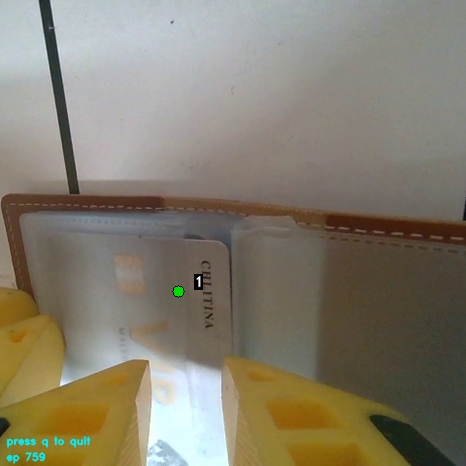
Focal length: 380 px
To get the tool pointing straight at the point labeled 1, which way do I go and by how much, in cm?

left by 0.2 centimeters and up by 1.6 centimeters

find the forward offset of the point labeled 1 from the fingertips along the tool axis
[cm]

1.3 centimeters

